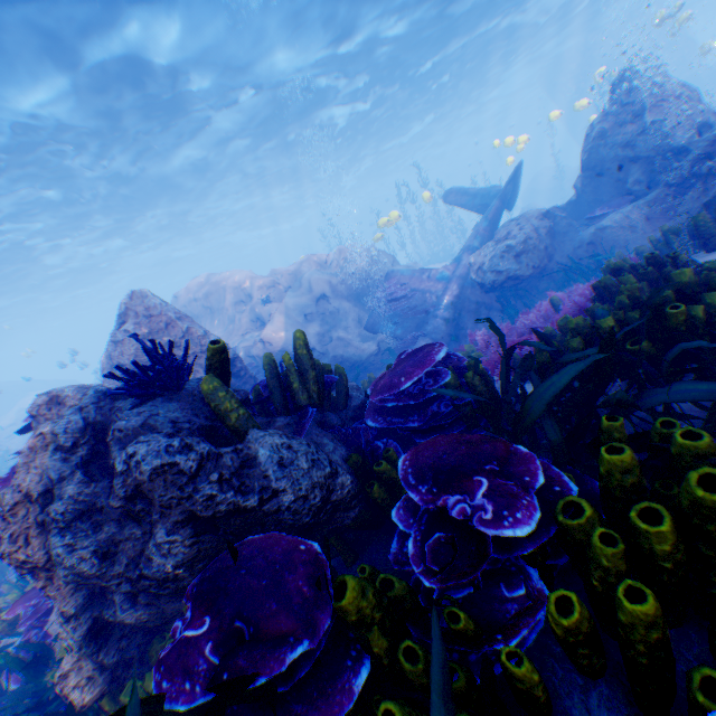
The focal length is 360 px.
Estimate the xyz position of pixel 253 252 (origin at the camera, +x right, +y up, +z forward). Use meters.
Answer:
(-21.93, 22.17, 75.06)

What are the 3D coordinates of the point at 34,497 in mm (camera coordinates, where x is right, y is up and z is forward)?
(-2403, -1033, 2656)

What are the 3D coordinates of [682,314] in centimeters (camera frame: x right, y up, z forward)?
(227, 30, 250)

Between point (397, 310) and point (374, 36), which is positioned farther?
point (374, 36)

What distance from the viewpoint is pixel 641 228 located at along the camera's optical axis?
873 cm

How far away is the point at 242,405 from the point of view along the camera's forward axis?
2.66 meters

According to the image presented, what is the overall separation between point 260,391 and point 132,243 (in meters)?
37.1

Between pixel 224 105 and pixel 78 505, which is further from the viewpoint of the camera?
pixel 224 105

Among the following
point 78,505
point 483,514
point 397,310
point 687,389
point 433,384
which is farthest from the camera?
point 397,310

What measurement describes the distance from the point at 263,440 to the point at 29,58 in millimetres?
15791

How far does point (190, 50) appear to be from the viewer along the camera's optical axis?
43.8ft

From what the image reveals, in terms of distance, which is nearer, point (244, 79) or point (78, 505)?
point (78, 505)

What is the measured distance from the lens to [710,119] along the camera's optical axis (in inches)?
344

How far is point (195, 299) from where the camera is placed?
16.6 m

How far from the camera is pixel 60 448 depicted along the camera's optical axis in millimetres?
2775

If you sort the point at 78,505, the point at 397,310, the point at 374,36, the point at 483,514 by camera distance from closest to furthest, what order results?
the point at 483,514 → the point at 78,505 → the point at 397,310 → the point at 374,36

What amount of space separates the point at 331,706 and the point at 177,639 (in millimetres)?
773

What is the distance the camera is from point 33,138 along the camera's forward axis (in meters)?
14.2

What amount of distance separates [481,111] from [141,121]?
40221mm

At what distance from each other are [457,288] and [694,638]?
10.9m

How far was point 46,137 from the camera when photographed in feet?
47.4

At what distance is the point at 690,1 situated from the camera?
3588 centimetres

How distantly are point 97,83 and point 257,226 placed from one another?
3915cm
